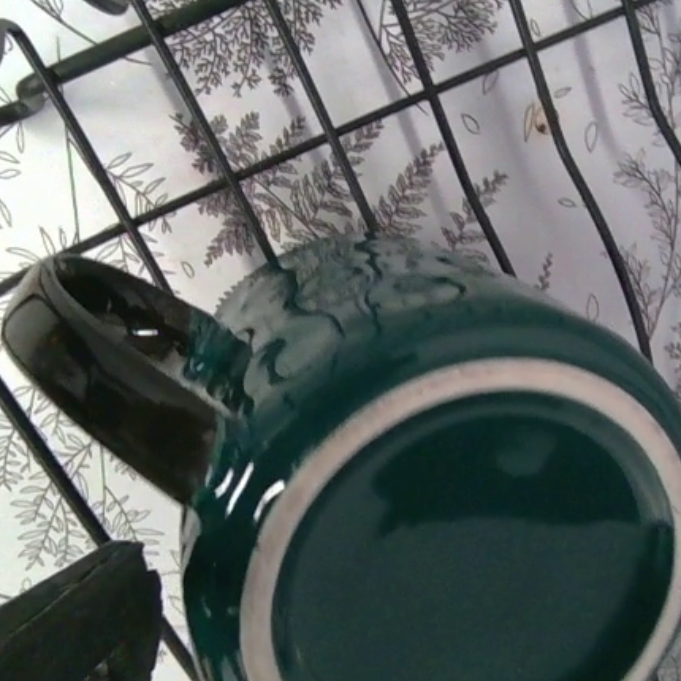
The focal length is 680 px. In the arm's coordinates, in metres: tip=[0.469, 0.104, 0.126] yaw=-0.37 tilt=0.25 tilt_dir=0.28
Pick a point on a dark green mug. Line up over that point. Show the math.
Dark green mug: at (418, 444)
Spot straight below the gripper: (437, 574)
Error right in the image: about -0.002 m
Error up in the image: about 0.021 m
Image right, in the arm's axes = (cos(yaw), sin(yaw)) = (cos(-0.37), sin(-0.37)) = (0.932, -0.362)
Image up, in the arm's axes = (-sin(yaw), cos(yaw)) = (0.362, 0.932)
Move = error right * image right + error up * image up = -0.002 * (0.932, -0.362) + 0.021 * (0.362, 0.932) = (0.006, 0.020) m
Goal = tip + move = (0.469, 0.104) + (0.006, 0.020) = (0.475, 0.124) m
Distance to move = sqrt(0.006^2 + 0.020^2) = 0.021 m
Lined up already (within 0.02 m)? 0.021 >= 0.02, so no
